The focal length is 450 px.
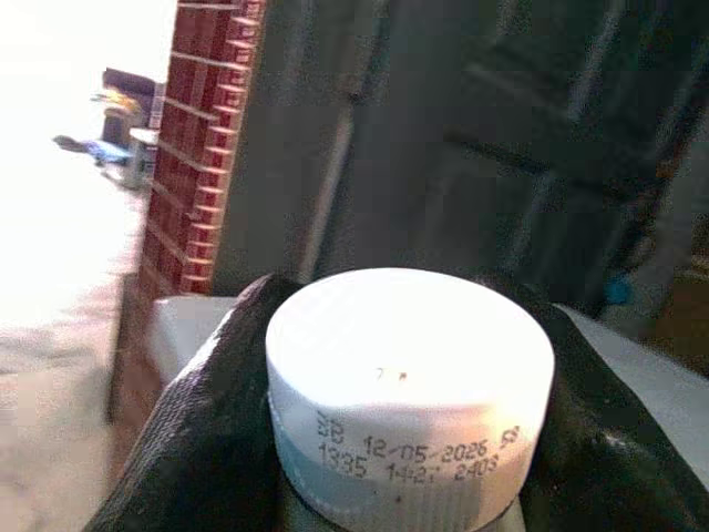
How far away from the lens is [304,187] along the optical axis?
469 millimetres

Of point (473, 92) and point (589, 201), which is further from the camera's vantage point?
point (589, 201)

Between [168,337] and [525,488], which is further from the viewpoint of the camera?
[168,337]

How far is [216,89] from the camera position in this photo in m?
0.415

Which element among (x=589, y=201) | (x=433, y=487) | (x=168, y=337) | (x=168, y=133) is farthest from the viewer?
(x=589, y=201)

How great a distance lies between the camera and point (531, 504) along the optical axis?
0.064m

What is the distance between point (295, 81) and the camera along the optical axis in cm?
41.8

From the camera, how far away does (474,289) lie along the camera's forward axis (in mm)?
74

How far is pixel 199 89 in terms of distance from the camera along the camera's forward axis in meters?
0.439

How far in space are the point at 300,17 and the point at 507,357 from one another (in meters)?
0.412

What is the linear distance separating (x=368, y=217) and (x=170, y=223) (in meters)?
0.220

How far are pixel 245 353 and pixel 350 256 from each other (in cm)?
46.8

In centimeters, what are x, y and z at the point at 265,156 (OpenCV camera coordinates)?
(-8.5, -10.2, 43.6)

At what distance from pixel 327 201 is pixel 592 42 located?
0.436m

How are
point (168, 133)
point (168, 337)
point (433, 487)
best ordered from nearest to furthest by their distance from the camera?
point (433, 487), point (168, 337), point (168, 133)

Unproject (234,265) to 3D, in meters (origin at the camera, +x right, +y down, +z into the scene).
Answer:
(-0.123, 0.003, 0.467)

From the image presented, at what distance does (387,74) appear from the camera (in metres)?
0.457

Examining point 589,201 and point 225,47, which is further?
point 589,201

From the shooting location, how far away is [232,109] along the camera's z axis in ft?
1.336

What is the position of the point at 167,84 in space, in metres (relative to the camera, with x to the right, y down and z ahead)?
(-0.208, -0.200, 0.506)

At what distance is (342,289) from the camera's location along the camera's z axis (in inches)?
2.86

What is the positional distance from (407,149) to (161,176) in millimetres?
284

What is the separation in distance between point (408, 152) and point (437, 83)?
3.11 inches
